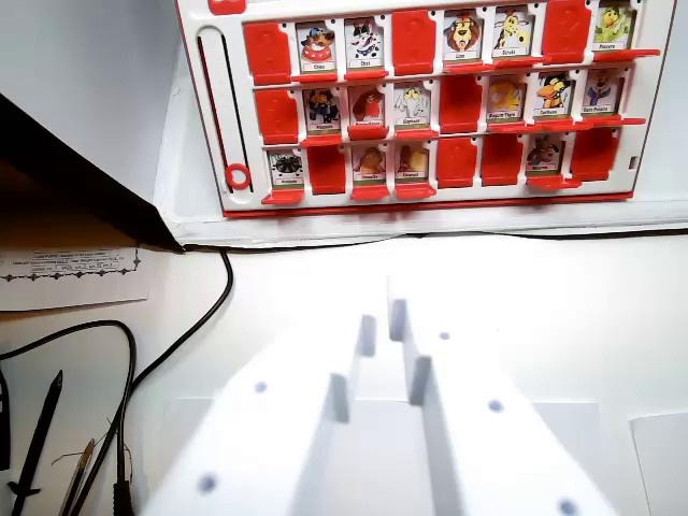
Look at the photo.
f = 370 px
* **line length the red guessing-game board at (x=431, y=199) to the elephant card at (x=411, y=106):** 0.070 metres.
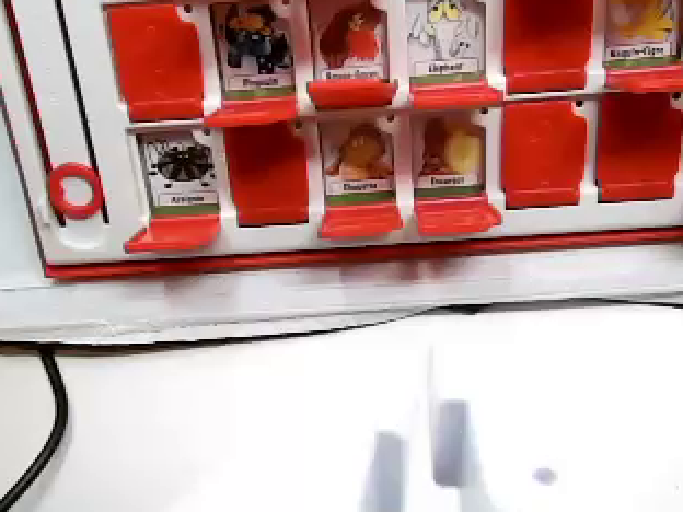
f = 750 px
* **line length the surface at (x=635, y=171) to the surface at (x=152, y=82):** 0.168 metres.
